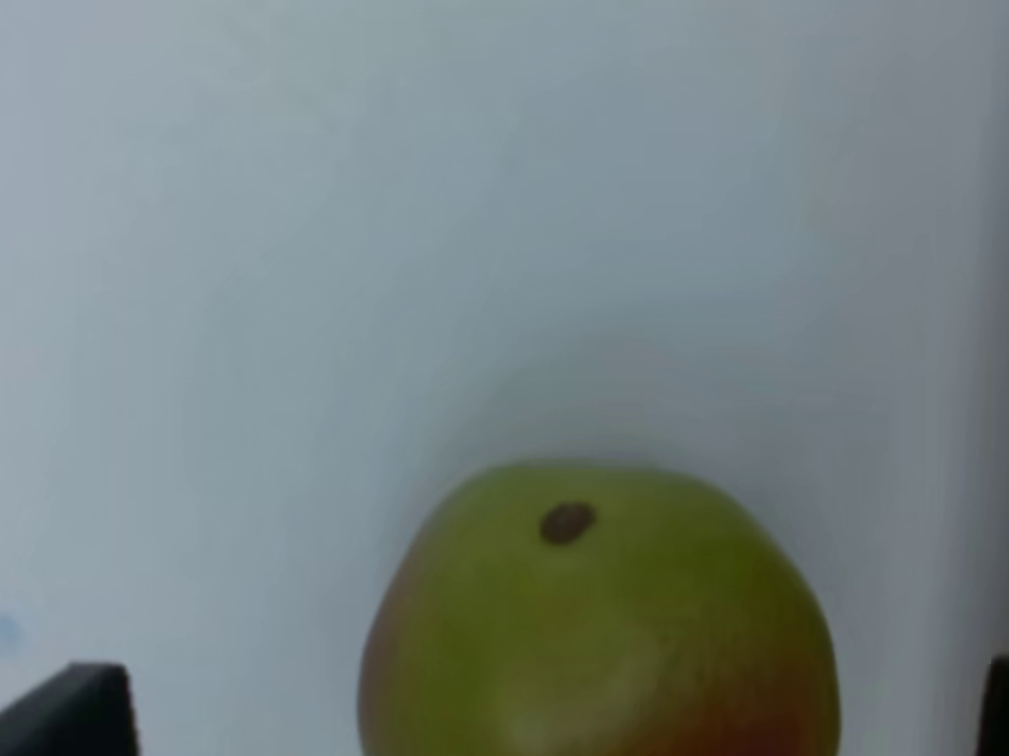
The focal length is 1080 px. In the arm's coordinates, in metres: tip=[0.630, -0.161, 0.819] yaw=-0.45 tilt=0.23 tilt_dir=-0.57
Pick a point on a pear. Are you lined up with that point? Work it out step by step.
Pear: at (600, 666)
Going straight down, the gripper lands at: (513, 588)
Error right in the image ~ 0.009 m
Error up in the image ~ -0.007 m
Image right, in the arm's axes = (cos(yaw), sin(yaw)) = (cos(-0.45), sin(-0.45)) = (0.900, -0.435)
Image up, in the arm's axes = (-sin(yaw), cos(yaw)) = (0.435, 0.900)
Move = error right * image right + error up * image up = 0.009 * (0.900, -0.435) + (-0.007) * (0.435, 0.900) = (0.005, -0.010) m
New position = tip + move = (0.630, -0.161) + (0.005, -0.010) = (0.635, -0.171) m
Distance to move = sqrt(0.005**2 + (-0.010)**2) = 0.011 m
Lined up (within 0.02 m)? 0.011 < 0.02, so yes
